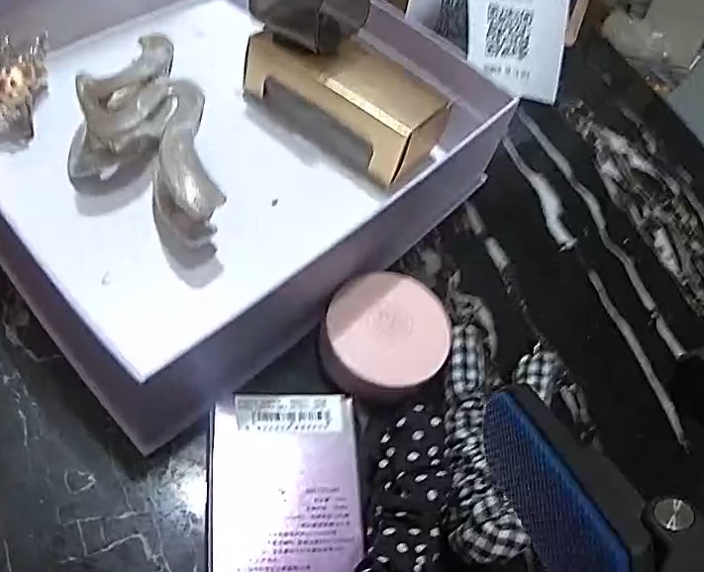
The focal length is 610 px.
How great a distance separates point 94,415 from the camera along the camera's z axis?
203mm

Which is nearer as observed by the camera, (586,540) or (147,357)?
(586,540)

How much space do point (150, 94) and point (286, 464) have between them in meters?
0.165

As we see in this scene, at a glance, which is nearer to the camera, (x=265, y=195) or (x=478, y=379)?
(x=478, y=379)

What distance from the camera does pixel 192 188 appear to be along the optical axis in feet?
0.741

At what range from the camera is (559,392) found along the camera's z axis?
10.22 inches

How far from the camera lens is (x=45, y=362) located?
8.17 inches

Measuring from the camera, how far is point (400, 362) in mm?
224

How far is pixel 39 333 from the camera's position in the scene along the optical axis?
21.3 centimetres

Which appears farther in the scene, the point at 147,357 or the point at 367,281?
the point at 367,281

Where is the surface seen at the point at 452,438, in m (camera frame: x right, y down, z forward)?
(0.038, 0.056, 0.216)

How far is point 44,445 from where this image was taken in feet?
0.627

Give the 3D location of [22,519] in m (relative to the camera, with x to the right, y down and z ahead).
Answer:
(-0.107, 0.084, 0.175)

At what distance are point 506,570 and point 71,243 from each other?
0.720 feet

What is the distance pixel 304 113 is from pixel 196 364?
0.525ft

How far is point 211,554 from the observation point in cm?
17.5

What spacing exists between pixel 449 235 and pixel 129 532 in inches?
7.69

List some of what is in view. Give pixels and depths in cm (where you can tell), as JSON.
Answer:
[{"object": "flat purple carton", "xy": [288, 518], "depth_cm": 18.7}, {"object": "pink round compact", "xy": [386, 331], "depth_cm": 23.0}, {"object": "open lilac gift box", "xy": [309, 250]}, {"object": "smoky cap", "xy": [308, 5], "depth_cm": 25.0}, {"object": "small gold star-shaped clip", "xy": [4, 76], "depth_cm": 23.4}]
